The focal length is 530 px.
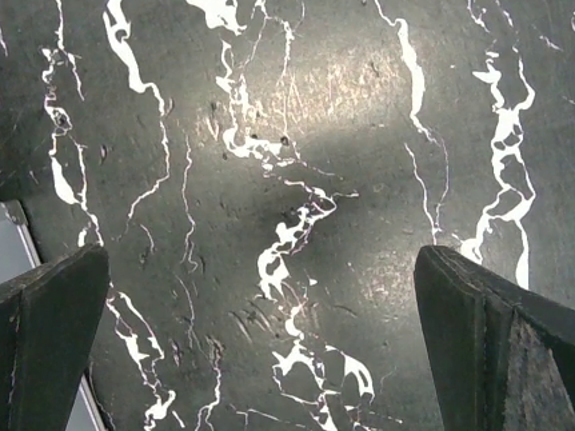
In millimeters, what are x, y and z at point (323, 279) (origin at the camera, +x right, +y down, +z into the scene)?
(20, 35, 287)

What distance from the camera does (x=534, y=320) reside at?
8.7cm

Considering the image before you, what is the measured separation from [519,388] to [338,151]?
0.199 meters

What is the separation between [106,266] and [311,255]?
14.8cm

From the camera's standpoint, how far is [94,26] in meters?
0.274

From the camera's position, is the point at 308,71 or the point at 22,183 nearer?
the point at 308,71

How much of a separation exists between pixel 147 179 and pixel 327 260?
0.107m

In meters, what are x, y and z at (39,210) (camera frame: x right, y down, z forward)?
(-0.139, -0.003, 0.292)

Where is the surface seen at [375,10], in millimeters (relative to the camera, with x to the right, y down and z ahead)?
(45, -105, 263)

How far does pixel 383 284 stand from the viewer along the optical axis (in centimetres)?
28.5

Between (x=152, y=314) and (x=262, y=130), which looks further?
(x=152, y=314)

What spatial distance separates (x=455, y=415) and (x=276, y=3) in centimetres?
21.8

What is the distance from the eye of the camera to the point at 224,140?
0.916 feet

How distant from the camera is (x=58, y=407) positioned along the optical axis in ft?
0.387

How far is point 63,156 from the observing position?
0.287 metres

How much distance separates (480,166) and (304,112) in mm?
96

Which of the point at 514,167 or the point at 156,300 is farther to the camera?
the point at 156,300

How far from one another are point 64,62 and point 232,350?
0.182 meters

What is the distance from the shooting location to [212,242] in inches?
11.35

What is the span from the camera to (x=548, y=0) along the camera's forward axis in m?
0.256

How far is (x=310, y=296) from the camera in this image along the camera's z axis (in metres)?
0.289
